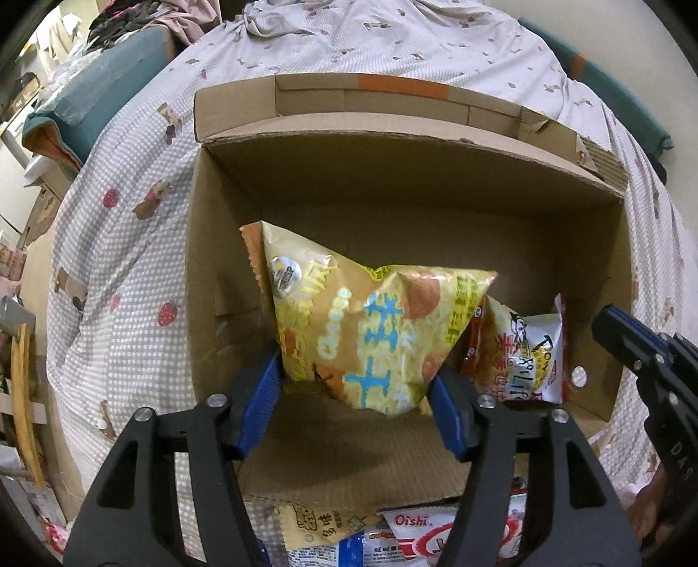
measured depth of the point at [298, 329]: 8.8 cm
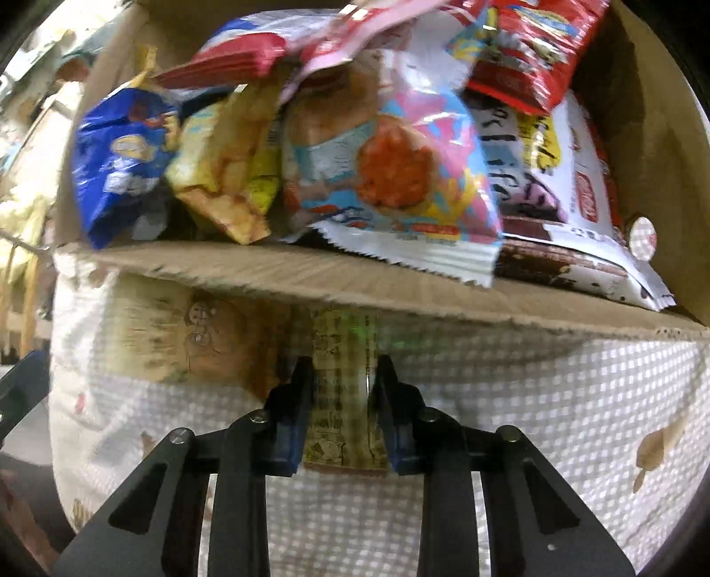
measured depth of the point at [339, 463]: 8.6 cm
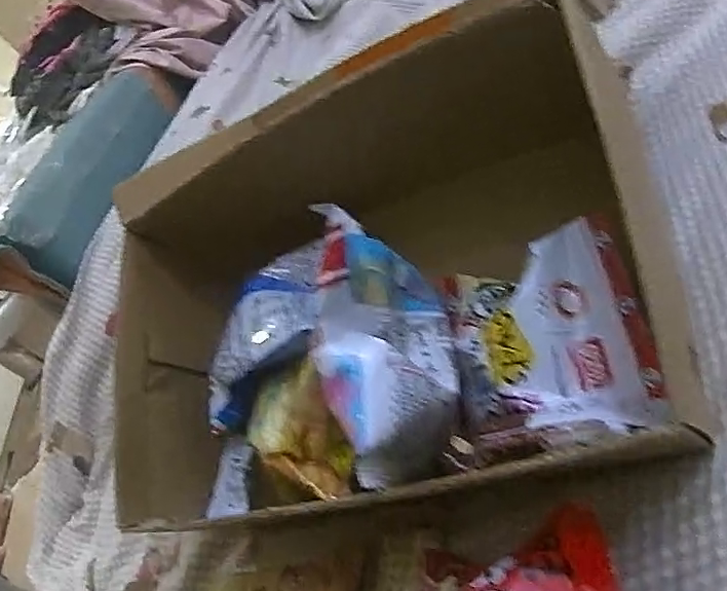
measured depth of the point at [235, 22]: 113.1 cm
